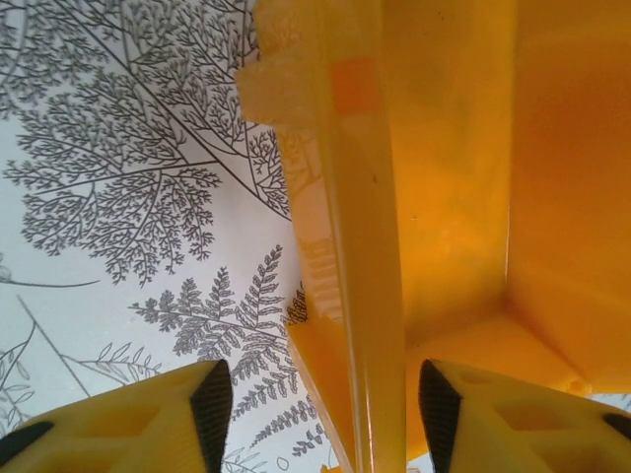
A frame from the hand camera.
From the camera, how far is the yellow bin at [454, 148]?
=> 0.153 meters
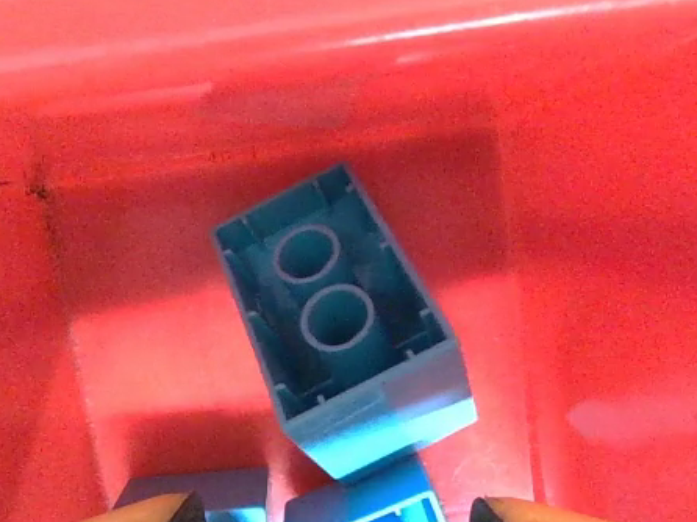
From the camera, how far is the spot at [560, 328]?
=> 0.117 meters
